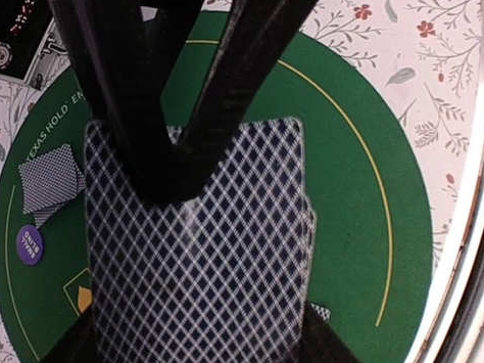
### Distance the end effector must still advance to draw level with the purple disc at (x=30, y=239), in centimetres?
21.1 centimetres.

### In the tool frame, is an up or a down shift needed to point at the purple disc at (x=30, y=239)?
Down.

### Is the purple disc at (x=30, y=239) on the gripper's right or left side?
Left.

